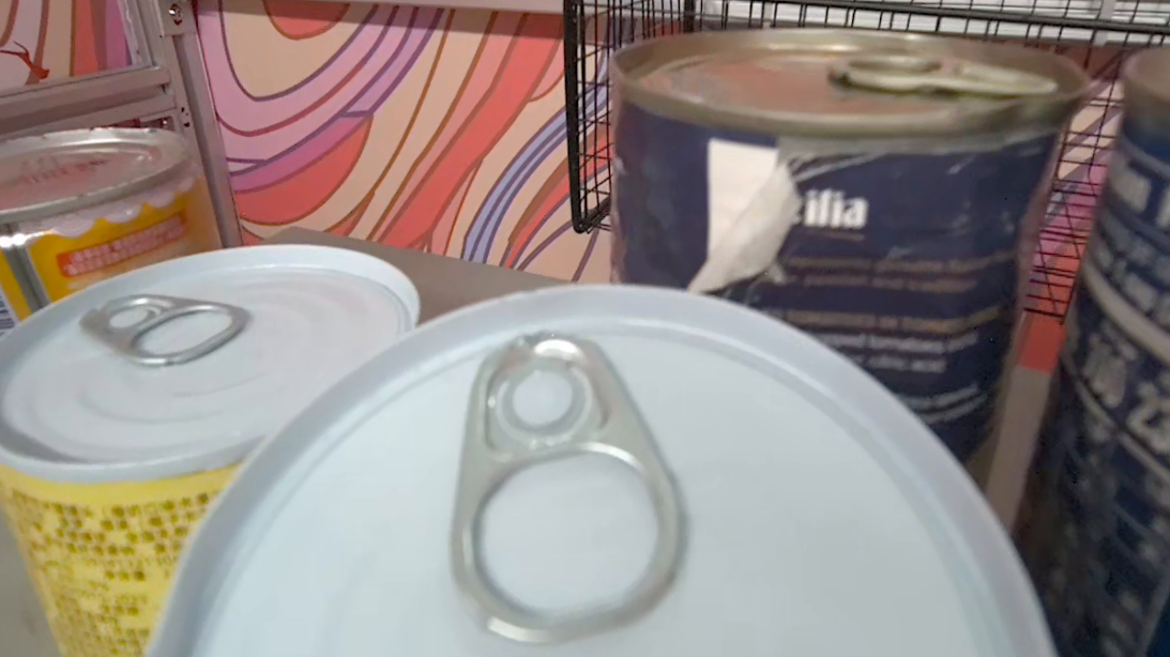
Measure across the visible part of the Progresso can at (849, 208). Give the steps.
Physical size ≈ 6.0 cm
Endpoints: (614, 139), (1029, 262)
Size in the image = √((1029 - 614)² + (262 - 139)²) = 433 px
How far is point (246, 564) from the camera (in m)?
0.073
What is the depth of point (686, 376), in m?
0.081
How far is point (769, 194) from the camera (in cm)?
9.2
